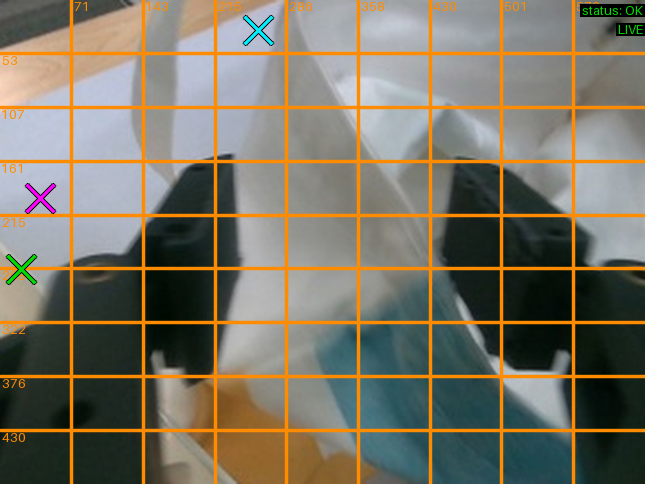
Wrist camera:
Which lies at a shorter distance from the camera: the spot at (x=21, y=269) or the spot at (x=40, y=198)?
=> The spot at (x=21, y=269) is closer.
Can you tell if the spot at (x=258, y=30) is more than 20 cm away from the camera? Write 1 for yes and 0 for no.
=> 1
